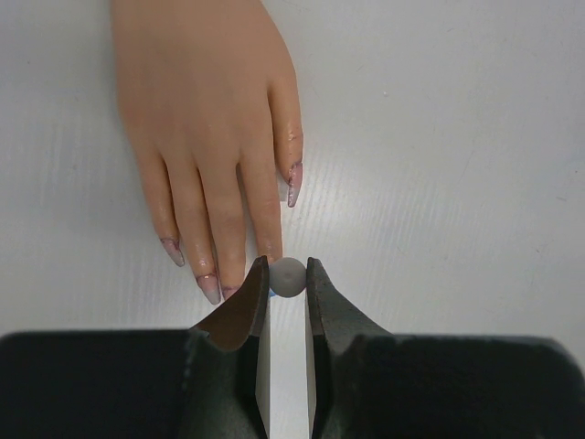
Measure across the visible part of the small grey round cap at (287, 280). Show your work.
Actual size ≈ 1.5 cm
Opposite edges: (287, 258), (287, 297)
Size in pixels = 297 − 258 = 39 px
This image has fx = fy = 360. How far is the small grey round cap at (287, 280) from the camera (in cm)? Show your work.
Depth = focal length × actual size ÷ size in pixels = 360 × 1.5 ÷ 39 = 13.8 cm
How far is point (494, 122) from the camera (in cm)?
23.9
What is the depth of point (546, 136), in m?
0.254
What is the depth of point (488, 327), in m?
0.275
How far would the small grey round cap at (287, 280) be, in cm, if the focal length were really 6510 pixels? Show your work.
Depth = focal length × actual size ÷ size in pixels = 6510 × 1.5 ÷ 39 = 250.4 cm
